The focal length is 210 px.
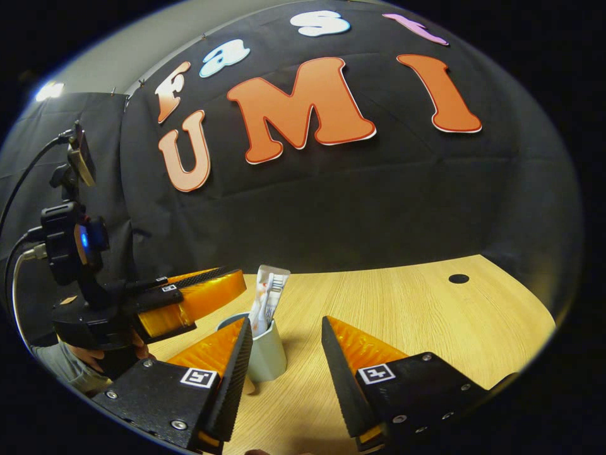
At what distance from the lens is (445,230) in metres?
0.436

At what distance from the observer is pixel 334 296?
17.31 inches

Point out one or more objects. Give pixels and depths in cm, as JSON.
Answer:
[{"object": "desk", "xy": [399, 316], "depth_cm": 30.2}, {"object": "cup", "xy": [266, 354], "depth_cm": 19.1}]

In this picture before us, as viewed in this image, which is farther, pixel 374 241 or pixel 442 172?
pixel 374 241

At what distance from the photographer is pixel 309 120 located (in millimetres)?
432

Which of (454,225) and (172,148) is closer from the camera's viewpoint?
(454,225)

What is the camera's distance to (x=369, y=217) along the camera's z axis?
49.5 cm

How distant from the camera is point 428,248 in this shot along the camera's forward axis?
46.9cm

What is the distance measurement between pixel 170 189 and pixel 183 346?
607 millimetres

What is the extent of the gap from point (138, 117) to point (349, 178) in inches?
36.54

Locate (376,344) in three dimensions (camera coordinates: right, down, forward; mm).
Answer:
(46, 77, 96)

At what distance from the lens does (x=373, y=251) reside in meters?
0.526

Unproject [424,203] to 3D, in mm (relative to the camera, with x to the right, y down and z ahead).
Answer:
(302, -69, 434)

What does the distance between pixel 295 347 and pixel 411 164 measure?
1.601 ft

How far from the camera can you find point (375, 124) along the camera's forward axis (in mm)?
394

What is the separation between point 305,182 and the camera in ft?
1.663

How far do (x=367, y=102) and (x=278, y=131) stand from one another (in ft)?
0.799
